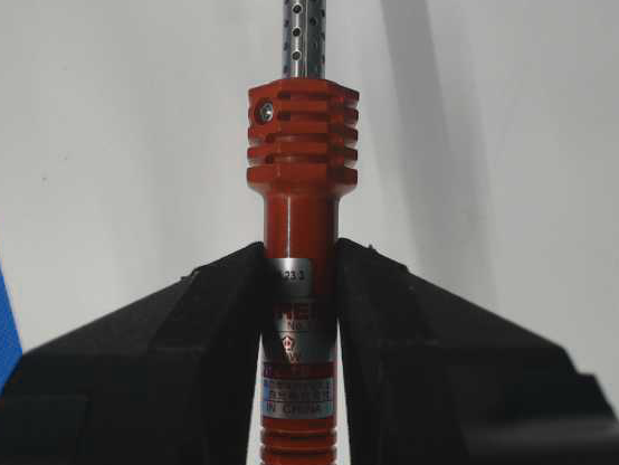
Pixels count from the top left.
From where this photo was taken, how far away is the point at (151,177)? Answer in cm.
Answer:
Approximately 22.0 cm
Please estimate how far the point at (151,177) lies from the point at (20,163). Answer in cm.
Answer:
Approximately 3.9 cm
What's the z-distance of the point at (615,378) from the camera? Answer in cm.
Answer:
Approximately 23.8 cm
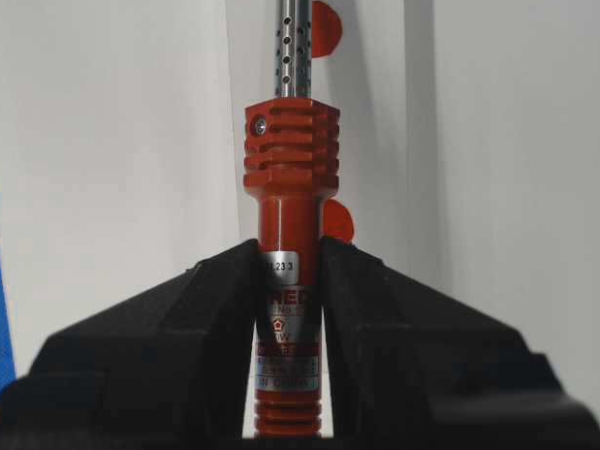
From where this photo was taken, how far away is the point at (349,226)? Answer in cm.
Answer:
Approximately 19.9 cm
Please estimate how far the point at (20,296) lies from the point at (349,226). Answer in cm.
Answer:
Approximately 12.1 cm
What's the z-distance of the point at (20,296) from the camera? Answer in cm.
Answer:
Approximately 22.4 cm
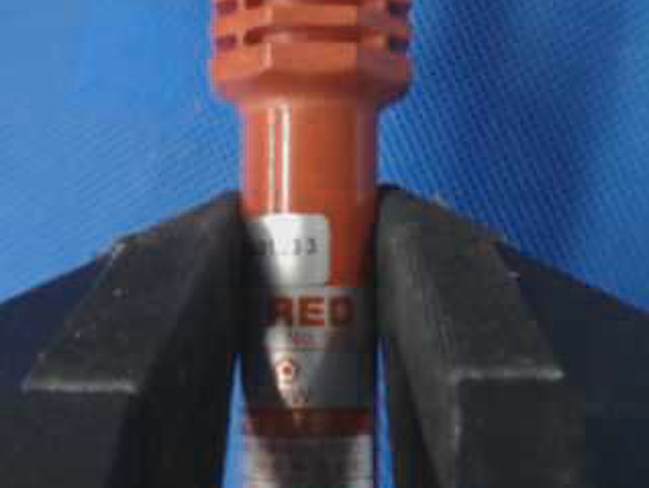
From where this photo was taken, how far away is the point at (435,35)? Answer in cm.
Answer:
Approximately 19.7 cm
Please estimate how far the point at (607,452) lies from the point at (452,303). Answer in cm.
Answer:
Approximately 2.9 cm
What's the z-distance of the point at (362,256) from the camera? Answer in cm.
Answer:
Approximately 15.5 cm
